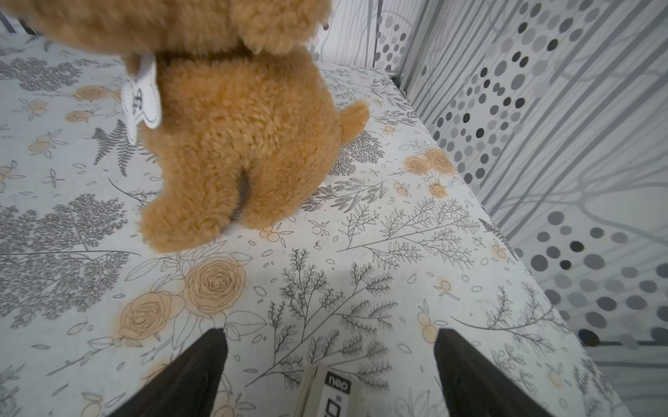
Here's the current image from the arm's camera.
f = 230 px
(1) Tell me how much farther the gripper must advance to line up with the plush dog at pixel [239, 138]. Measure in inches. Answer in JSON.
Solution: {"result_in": 3.2}
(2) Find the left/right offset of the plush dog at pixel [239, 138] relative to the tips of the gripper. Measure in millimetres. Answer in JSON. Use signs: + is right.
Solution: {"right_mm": -57}
